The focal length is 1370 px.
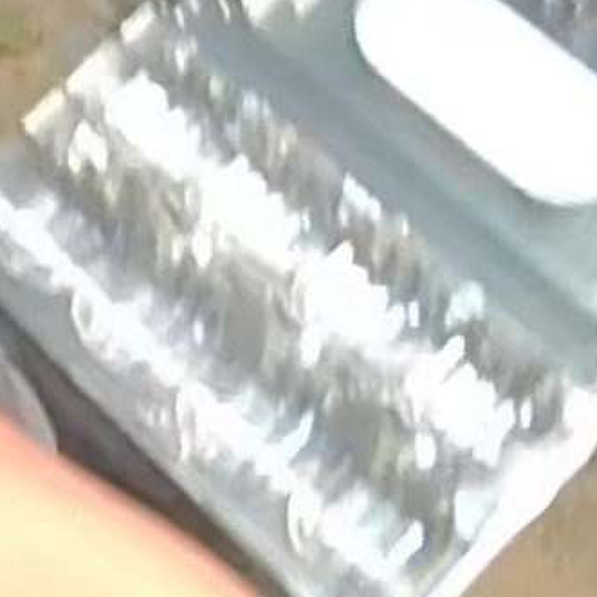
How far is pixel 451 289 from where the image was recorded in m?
0.569

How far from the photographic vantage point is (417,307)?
57.1 centimetres

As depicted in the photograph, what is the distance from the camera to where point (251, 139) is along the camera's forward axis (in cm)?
58.3

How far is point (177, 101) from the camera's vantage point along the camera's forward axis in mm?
599

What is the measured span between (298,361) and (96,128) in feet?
0.439

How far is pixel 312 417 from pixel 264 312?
0.046m

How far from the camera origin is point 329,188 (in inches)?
22.81

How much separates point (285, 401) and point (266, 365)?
0.017m

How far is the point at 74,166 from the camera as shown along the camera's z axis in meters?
0.580

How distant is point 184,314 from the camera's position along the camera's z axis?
0.564m

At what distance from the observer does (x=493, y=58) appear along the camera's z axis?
27.14 inches

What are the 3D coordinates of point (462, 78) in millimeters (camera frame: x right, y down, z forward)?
(83, -111, 693)

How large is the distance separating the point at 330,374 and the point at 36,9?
0.429 metres

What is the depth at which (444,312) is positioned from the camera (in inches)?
22.26

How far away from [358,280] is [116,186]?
11.2cm

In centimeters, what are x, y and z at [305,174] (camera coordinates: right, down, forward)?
(0.3, -5.3, 57.9)

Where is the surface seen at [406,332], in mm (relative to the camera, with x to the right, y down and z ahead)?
(45, 14, 577)

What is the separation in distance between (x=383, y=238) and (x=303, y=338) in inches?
2.16
